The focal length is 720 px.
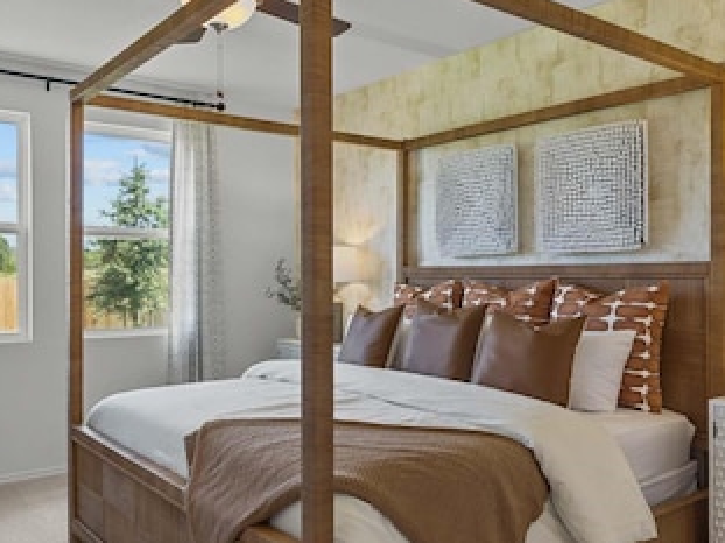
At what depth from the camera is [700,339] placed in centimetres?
323

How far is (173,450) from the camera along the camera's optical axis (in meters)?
2.67

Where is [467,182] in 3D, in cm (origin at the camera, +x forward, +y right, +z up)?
(434, 62, 53)

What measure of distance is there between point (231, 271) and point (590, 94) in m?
2.89

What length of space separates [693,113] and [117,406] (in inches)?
116

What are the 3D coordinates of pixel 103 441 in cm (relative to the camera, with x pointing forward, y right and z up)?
(312, -114, -75)

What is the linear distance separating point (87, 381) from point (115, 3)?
2514 millimetres

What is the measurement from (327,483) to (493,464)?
65 centimetres

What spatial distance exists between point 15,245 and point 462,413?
130 inches

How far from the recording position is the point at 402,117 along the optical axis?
4993 mm

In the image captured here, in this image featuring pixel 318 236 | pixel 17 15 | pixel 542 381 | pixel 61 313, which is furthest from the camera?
pixel 61 313

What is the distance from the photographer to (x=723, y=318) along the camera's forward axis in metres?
3.18

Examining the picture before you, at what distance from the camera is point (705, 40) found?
10.9 ft

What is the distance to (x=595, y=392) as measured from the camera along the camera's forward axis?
10.3 ft

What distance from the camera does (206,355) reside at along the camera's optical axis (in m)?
5.14

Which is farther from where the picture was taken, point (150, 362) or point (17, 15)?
point (150, 362)

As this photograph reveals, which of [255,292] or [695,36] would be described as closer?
[695,36]

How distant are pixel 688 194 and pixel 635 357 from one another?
0.81m

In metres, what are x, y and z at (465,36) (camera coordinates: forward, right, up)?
(4.19, 0.58, 1.35)

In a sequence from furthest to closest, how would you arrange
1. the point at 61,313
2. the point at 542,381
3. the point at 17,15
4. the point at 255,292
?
the point at 255,292
the point at 61,313
the point at 17,15
the point at 542,381

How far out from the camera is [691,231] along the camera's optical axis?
3.39m

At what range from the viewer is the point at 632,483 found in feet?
8.34
